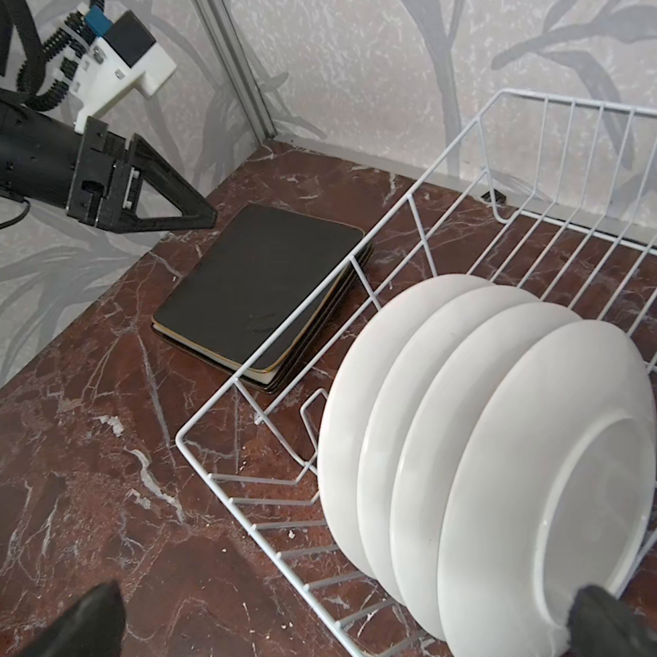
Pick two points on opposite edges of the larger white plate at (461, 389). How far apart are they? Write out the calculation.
Actual size ≈ 15.8 cm
Edges: (400, 592), (522, 304)
Apparent size = sqrt((522 - 400)^2 + (592 - 304)^2) = 313 px
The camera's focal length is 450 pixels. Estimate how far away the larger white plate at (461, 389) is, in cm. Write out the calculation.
Depth = focal length * actual size / apparent size = 450 * 15.8 / 313 = 22.7 cm
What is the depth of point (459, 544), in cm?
20.9
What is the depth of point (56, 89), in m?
0.32
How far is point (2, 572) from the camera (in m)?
0.47
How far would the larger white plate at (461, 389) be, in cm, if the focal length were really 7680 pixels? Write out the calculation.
Depth = focal length * actual size / apparent size = 7680 * 15.8 / 313 = 387.7 cm
